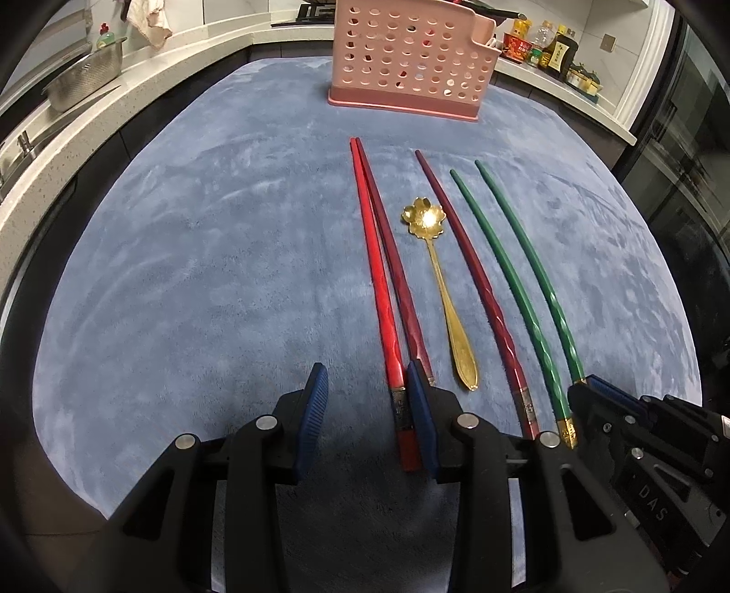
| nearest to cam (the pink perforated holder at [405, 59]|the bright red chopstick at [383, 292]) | the bright red chopstick |
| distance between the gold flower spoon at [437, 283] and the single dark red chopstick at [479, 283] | 2.6 centimetres |
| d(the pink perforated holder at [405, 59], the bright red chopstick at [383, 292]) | 25.3 centimetres |
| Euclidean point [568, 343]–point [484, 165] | 17.6 centimetres |
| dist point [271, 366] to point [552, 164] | 36.6 centimetres |
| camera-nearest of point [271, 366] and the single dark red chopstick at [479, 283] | point [271, 366] |
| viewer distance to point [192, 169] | 19.1 centimetres |
